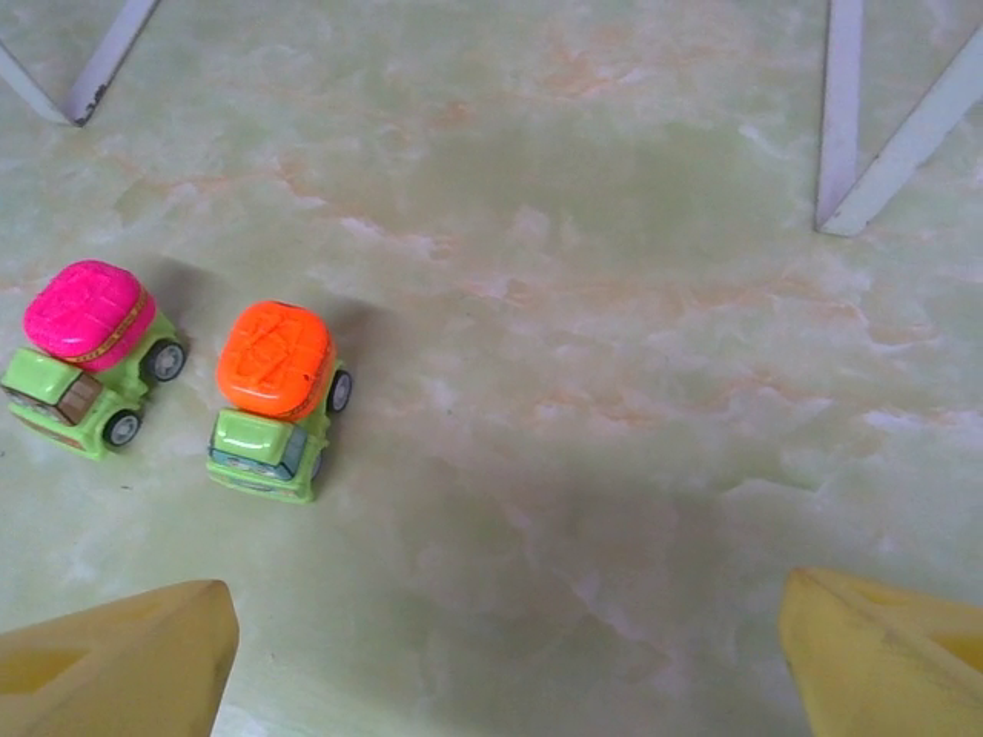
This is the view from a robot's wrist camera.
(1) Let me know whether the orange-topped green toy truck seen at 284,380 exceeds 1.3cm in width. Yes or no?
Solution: Yes
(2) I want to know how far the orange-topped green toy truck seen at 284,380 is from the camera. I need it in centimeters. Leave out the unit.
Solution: 15.0
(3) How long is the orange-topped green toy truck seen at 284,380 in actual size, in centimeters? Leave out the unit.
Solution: 5.4
